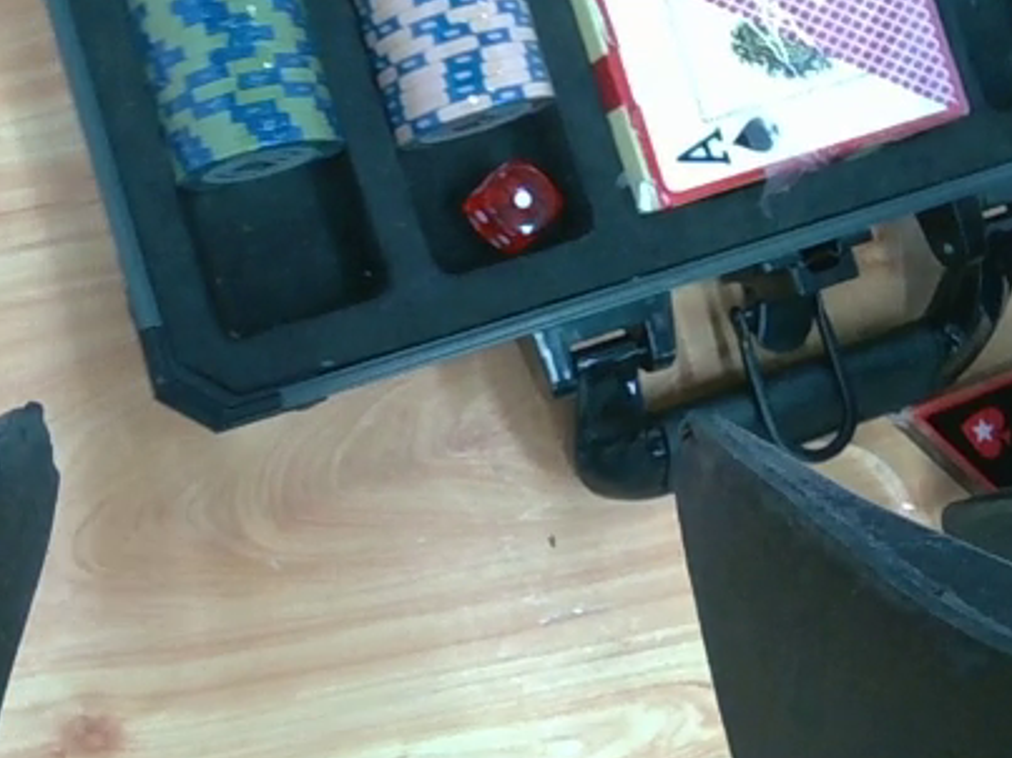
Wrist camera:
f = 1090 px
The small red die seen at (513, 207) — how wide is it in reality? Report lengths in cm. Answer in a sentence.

The breadth of the small red die seen at (513, 207) is about 2.2 cm.

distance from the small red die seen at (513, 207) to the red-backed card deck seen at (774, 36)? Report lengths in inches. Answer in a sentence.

Taking depth into account, the small red die seen at (513, 207) and the red-backed card deck seen at (774, 36) are 3.0 in apart.

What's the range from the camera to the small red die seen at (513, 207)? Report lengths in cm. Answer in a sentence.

Measured from the camera, the small red die seen at (513, 207) is 26.2 cm away.

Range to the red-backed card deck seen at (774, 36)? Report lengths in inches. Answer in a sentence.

The estimated depth of the red-backed card deck seen at (774, 36) from the camera is 10.4 in.

